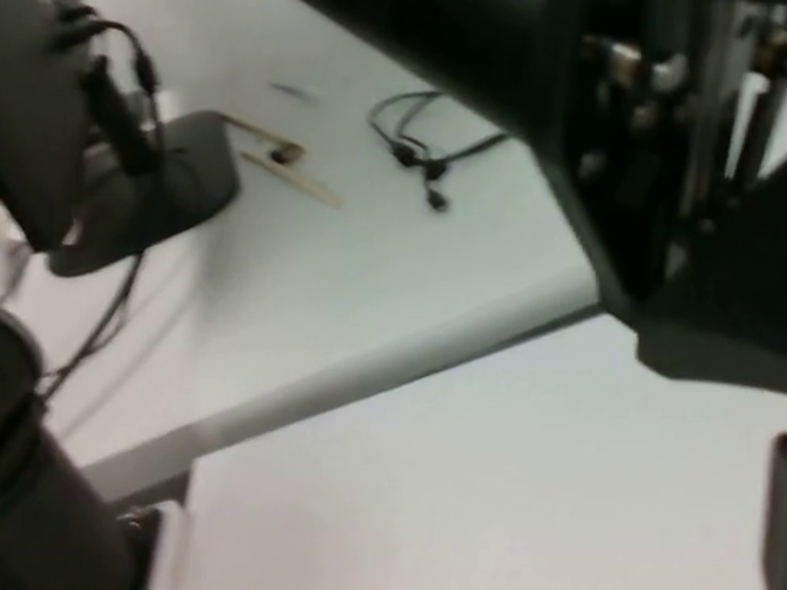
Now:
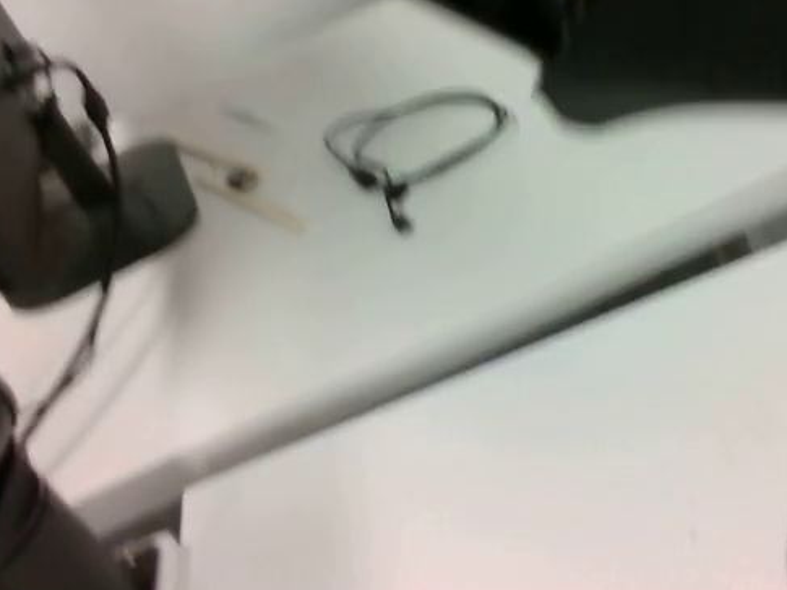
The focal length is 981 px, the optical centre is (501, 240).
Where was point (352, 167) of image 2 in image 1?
[394, 143]
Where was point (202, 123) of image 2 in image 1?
[252, 99]
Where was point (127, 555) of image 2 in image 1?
[130, 517]
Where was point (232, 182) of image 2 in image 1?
[276, 157]
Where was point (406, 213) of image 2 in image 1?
[443, 192]
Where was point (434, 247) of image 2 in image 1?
[466, 227]
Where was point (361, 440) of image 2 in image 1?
[377, 417]
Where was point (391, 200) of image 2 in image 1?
[430, 178]
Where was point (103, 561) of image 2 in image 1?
[101, 521]
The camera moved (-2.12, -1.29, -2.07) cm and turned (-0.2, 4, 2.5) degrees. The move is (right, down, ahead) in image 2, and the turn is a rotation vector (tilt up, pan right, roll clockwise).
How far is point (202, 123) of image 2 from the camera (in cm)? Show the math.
Match in image 1: (252, 99)
Lens distortion: small
With the camera's turn undone = (252, 99) rotated by (0.2, -4, -2.5) degrees = (171, 105)
Shift in x = 171 - 202 = -31 px
Pixels from centre = 171 - 501 = -330 px
Depth = (focal length × move right - pixels from centre × move ahead) / shift = (981 × (-2.12) - (-330) × (-2.07)) / (-31) = (-2079.72 - 683.1) / (-31) = -2762.82 / (-31) = 89.1 cm
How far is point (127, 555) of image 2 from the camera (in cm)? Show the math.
Match in image 1: (130, 517)
Lens distortion: small
With the camera's turn undone = (130, 517) rotated by (0.2, -4, -2.5) degrees = (63, 539)
Shift in x = 63 - 127 = -64 px
Pixels from centre = 63 - 501 = -438 px
Depth = (focal length × move right - pixels from centre × move ahead) / shift = (981 × (-2.12) - (-438) × (-2.07)) / (-64) = (-2079.72 - 906.66) / (-64) = -2986.38 / (-64) = 46.7 cm
